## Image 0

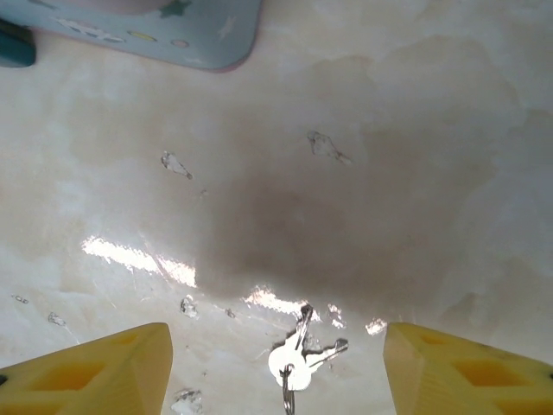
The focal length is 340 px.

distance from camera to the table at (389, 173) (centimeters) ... 11.4
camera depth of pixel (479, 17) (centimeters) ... 10.2
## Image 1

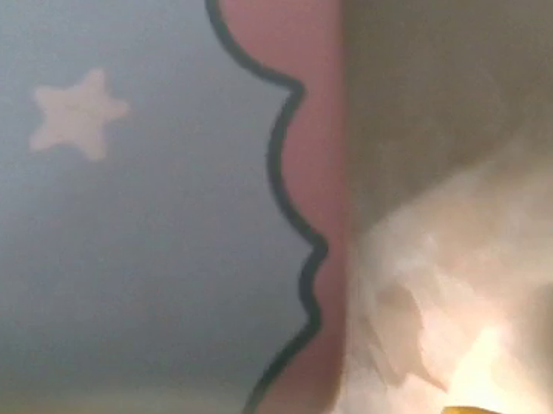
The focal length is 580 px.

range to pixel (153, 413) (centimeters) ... 5.1
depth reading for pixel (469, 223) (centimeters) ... 11.3
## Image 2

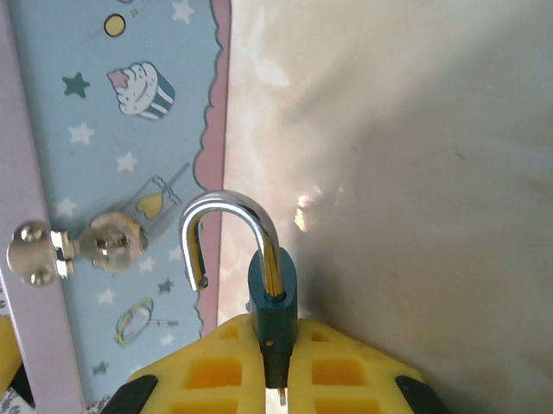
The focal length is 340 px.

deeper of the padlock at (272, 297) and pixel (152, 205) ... pixel (152, 205)
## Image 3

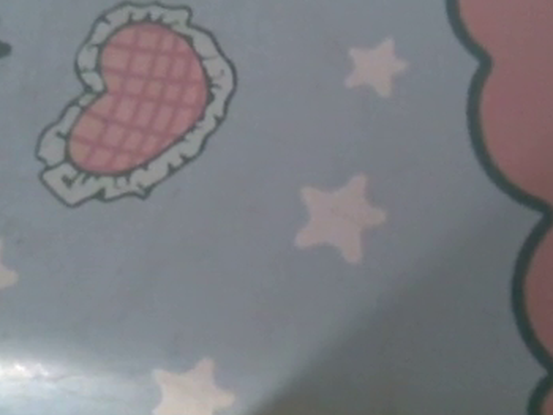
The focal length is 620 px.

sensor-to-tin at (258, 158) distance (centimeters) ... 5.5
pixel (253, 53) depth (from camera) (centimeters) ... 5.6
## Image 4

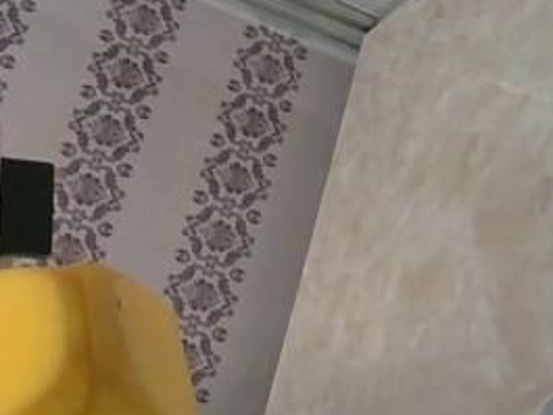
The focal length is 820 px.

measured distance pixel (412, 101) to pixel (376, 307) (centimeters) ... 16.9
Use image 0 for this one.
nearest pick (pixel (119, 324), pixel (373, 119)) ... pixel (373, 119)
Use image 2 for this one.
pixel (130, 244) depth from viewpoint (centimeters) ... 12.1
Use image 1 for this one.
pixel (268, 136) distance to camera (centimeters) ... 4.7
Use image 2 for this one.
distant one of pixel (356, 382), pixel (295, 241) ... pixel (295, 241)
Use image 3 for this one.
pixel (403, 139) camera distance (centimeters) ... 5.1
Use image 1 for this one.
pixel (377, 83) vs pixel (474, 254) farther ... pixel (377, 83)
